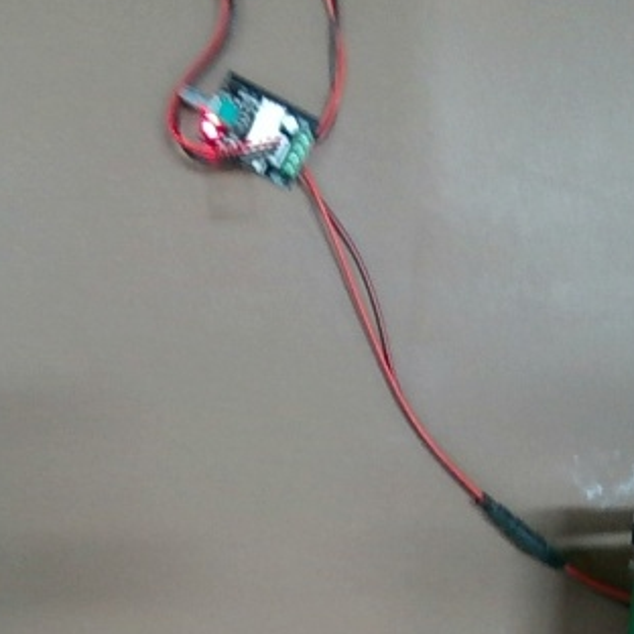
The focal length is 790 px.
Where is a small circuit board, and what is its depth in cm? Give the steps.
Location: (263, 129)
Edge pixels: (206, 104), (305, 155)
Size in the image = √((305 − 206)² + (155 − 104)²) = 111 px
Physical size ≈ 5.2 cm
Depth = focal length × physical size ÷ size in the image = 790 × 5.2 ÷ 111 = 37.0 cm
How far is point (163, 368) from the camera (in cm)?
39.3
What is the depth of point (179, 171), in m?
0.38
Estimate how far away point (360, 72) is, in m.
0.37
